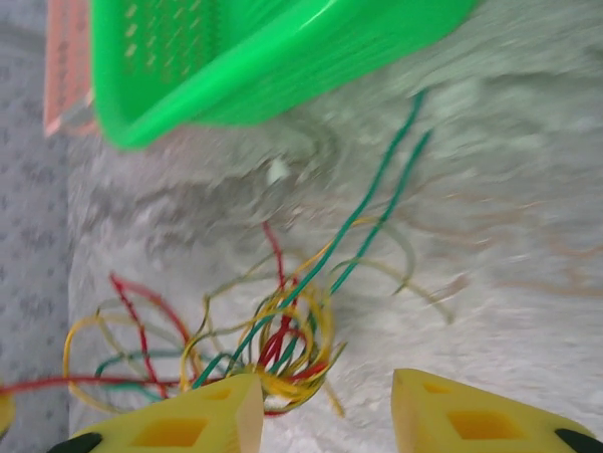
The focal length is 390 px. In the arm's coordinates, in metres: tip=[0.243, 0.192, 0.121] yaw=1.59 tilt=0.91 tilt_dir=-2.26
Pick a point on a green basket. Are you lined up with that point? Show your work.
Green basket: at (224, 62)
Spot straight below the gripper: (500, 337)
Error right in the image ≈ -0.058 m
Error up in the image ≈ 0.109 m
Image right, in the arm's axes = (cos(yaw), sin(yaw)) = (cos(1.59), sin(1.59)) = (-0.019, 1.000)
Image up, in the arm's axes = (-sin(yaw), cos(yaw)) = (-1.000, -0.019)
Move = error right × image right + error up × image up = -0.058 × (-0.019, 1.000) + 0.109 × (-1.000, -0.019) = (-0.108, -0.060) m
New position = tip + move = (0.243, 0.192) + (-0.108, -0.060) = (0.135, 0.132) m
Length of the move = √((-0.108)² + (-0.060)²) = 0.124 m
Lined up (within 0.02 m)? 0.124 ≥ 0.02, so no
